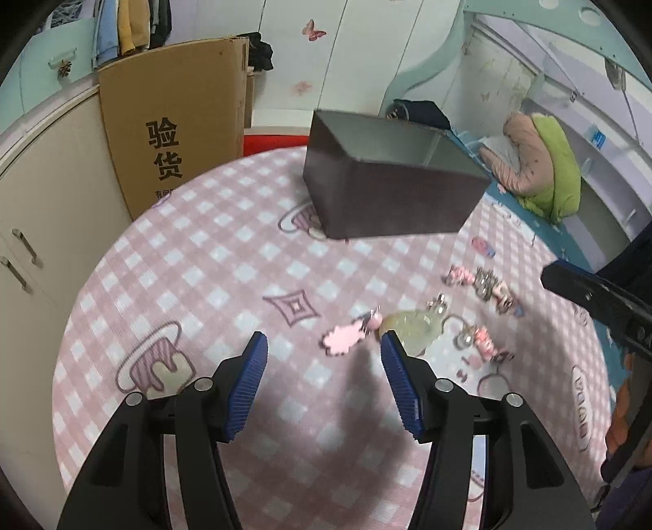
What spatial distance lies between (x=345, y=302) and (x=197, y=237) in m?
0.12

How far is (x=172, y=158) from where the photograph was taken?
635 mm

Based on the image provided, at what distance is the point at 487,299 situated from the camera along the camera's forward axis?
7.20 inches

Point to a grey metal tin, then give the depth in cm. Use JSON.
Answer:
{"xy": [391, 192], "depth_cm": 16.2}

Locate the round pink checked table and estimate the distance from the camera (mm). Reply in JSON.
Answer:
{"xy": [204, 285], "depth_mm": 145}

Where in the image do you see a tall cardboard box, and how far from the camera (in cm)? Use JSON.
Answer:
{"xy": [175, 131], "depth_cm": 56.4}

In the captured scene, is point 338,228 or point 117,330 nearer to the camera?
point 117,330

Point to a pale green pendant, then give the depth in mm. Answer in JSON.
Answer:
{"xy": [408, 326], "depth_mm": 145}

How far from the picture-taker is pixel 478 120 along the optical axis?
136.6 cm

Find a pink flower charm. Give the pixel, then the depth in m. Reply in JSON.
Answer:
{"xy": [344, 341], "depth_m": 0.141}

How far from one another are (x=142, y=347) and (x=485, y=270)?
27.7 cm

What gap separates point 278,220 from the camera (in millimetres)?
190

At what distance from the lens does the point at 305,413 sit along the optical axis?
11.3 cm

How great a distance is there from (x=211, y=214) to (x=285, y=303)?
9.8cm

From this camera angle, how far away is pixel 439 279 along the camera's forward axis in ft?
0.61

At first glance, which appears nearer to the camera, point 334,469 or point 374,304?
point 334,469

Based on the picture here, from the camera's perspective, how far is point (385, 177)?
15.0 centimetres

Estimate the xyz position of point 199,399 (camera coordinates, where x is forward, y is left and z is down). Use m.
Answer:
(0.064, 0.040, 0.040)

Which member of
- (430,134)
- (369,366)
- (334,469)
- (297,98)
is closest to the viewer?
(334,469)

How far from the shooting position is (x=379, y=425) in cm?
11.5

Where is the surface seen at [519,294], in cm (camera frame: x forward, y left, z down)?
(19.8, -19.1, 2.1)

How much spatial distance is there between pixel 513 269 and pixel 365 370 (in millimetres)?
207
